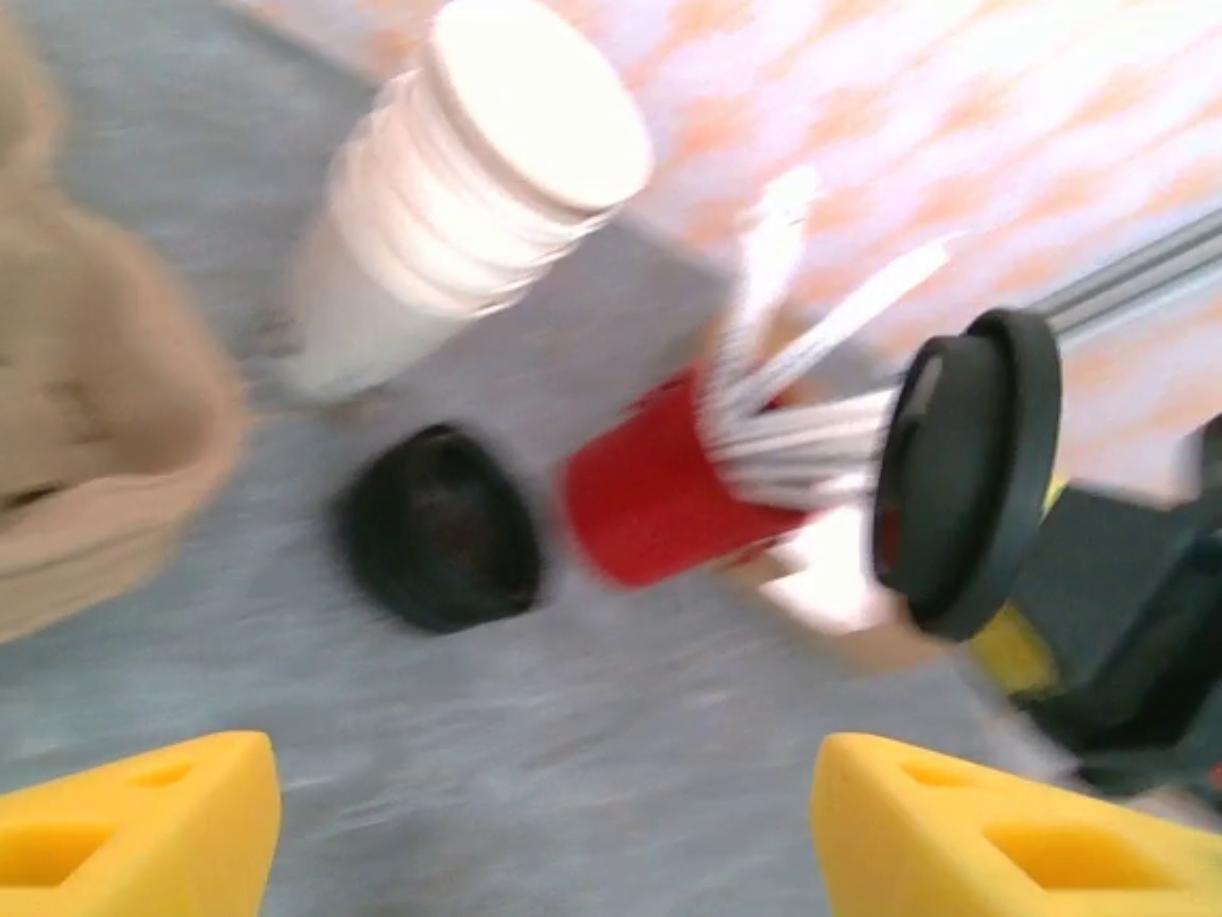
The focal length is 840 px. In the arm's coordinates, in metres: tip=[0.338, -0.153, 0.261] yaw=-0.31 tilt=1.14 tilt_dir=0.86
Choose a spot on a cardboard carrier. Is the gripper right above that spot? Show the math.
Cardboard carrier: at (13, 463)
Going straight down, the gripper lands at: (37, 892)
Error right in the picture ≈ -0.050 m
Error up in the picture ≈ 0.108 m
Picture right, in the arm's axes = (cos(yaw), sin(yaw)) = (cos(-0.31), sin(-0.31)) = (0.952, -0.305)
Picture up, in the arm's axes = (-sin(yaw), cos(yaw)) = (0.305, 0.952)
Move = error right · picture right + error up · picture up = -0.050 · (0.952, -0.305) + 0.108 · (0.305, 0.952) = (-0.015, 0.118) m
Target = tip + move = (0.338, -0.153) + (-0.015, 0.118) = (0.323, -0.035) m
Distance to move = √((-0.015)² + 0.118²) = 0.119 m
Lined up (within 0.02 m)? 0.119 ≥ 0.02, so no
